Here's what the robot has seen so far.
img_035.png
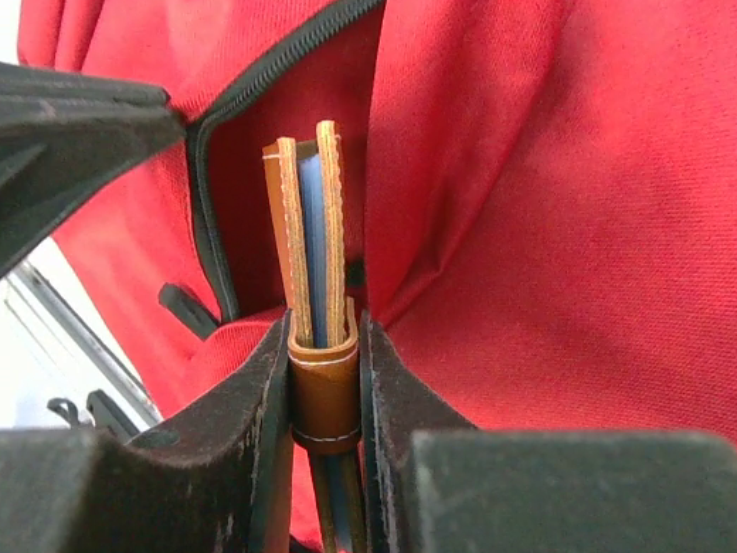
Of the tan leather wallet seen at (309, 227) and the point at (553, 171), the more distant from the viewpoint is the point at (553, 171).
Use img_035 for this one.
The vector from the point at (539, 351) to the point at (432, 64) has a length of 3.8 inches.
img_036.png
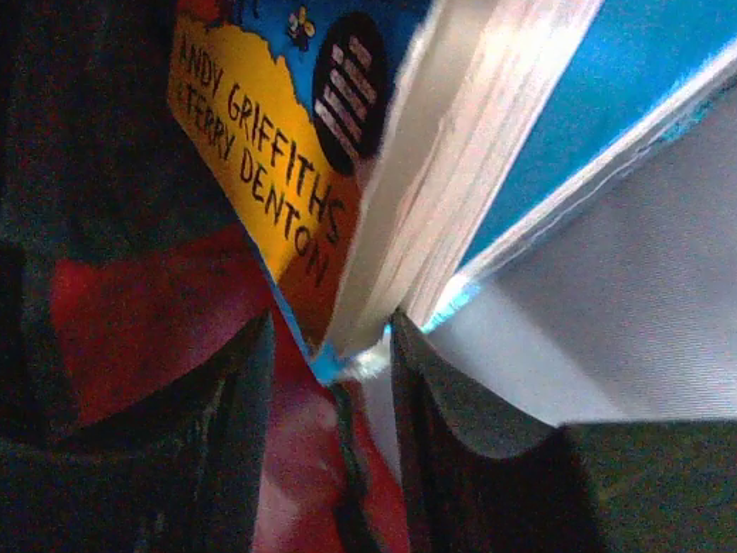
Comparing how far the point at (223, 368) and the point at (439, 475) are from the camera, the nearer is the point at (439, 475).
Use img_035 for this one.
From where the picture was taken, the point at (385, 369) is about 4.1 inches away.
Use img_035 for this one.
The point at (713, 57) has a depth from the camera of 5.7 inches.
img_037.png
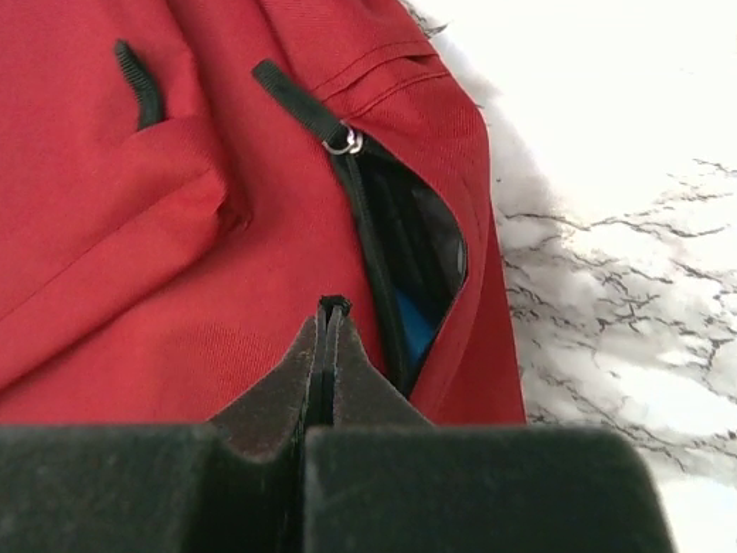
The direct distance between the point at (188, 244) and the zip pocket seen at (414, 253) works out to 3.3 inches.
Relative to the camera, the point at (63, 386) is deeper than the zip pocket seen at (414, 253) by 1.3 inches.
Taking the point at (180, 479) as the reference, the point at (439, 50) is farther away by 9.6 inches.
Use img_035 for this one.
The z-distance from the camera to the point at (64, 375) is 20.8 inches.
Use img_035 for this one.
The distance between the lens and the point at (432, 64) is 5.8 inches.
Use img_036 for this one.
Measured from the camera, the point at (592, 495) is 1.3 inches away.
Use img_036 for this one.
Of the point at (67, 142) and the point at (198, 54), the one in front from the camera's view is the point at (198, 54).
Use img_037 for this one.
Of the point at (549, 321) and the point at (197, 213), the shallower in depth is the point at (197, 213).
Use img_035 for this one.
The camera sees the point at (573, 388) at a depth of 6.9 inches.
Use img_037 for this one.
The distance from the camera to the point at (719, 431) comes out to 8.6 inches.
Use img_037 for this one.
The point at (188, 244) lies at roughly 8.1 inches from the camera.
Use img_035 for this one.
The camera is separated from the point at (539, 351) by 7.2 inches.
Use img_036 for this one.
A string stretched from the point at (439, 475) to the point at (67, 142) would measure 7.7 inches.
